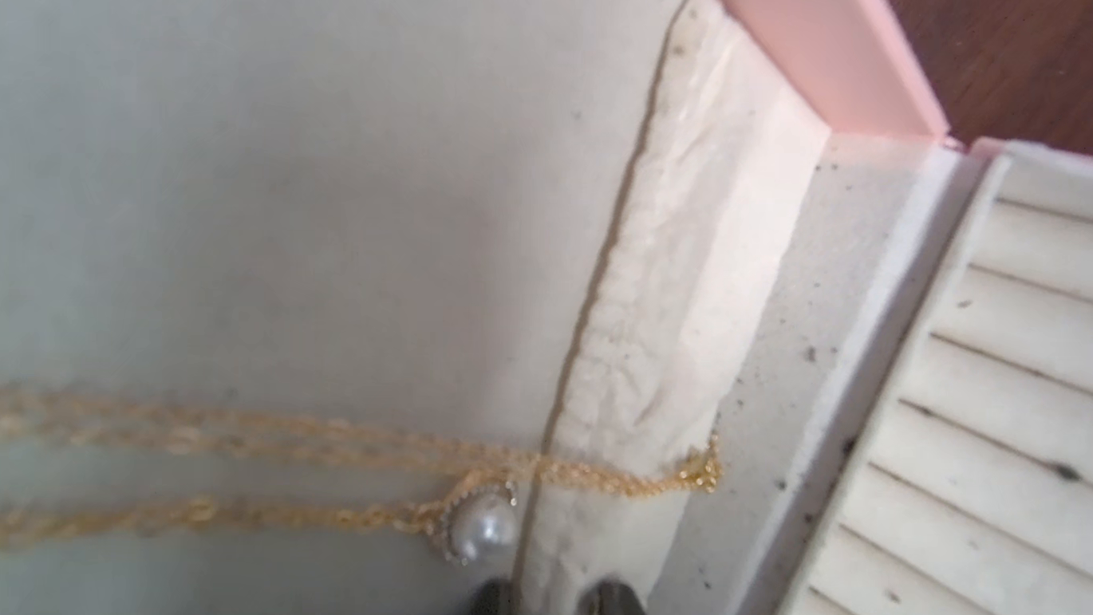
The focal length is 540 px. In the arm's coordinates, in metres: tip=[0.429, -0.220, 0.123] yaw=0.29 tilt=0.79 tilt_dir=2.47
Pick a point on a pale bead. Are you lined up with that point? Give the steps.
Pale bead: pixel (483, 522)
Going straight down, the gripper lands at: (545, 581)
Gap right in the image ≈ 0.000 m
Gap up in the image ≈ 0.013 m
Image right, in the arm's axes = (cos(yaw), sin(yaw)) = (cos(0.29), sin(0.29)) = (0.958, 0.286)
Image up, in the arm's axes = (-sin(yaw), cos(yaw)) = (-0.286, 0.958)
Move = gap right · image right + gap up · image up = 0.000 · (0.958, 0.286) + 0.013 · (-0.286, 0.958) = (-0.004, 0.012) m
Target = tip + move = (0.429, -0.220) + (-0.004, 0.012) = (0.425, -0.208) m
Length of the move = √((-0.004)² + 0.012²) = 0.013 m
Lined up (within 0.02 m)? 0.013 < 0.02, so yes
